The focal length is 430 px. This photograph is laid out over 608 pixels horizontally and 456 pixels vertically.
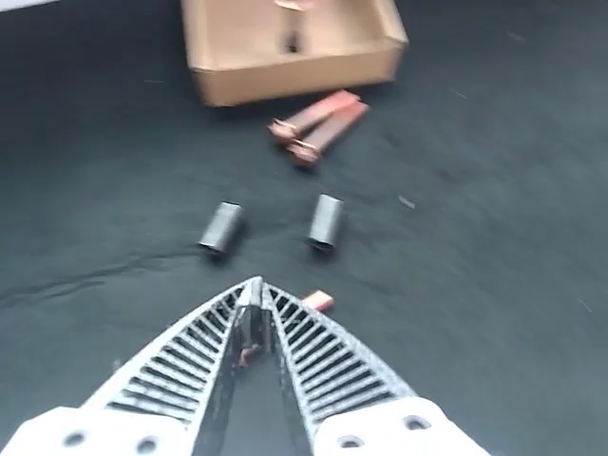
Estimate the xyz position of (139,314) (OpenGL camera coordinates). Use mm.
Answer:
(-115, -59, -302)

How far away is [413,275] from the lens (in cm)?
29.9

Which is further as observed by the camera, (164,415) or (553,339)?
(553,339)

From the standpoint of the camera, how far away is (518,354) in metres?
0.265

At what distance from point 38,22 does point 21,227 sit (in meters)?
0.303

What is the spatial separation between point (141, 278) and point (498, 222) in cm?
26.6

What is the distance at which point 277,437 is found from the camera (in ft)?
0.825

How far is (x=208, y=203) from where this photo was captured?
0.348 meters

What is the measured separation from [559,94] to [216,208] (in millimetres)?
314

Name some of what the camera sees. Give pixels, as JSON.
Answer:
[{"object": "bolt", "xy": [317, 302]}]

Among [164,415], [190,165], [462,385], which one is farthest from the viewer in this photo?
[190,165]

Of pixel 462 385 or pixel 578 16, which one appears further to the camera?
pixel 578 16

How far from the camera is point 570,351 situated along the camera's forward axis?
0.263 meters

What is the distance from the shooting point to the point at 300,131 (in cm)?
37.7

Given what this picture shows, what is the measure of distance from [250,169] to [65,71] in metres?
0.256

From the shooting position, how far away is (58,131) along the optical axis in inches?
16.14

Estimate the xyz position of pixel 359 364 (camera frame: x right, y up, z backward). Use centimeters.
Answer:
(1.3, -2.9, -9.5)

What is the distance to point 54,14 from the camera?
20.26 inches
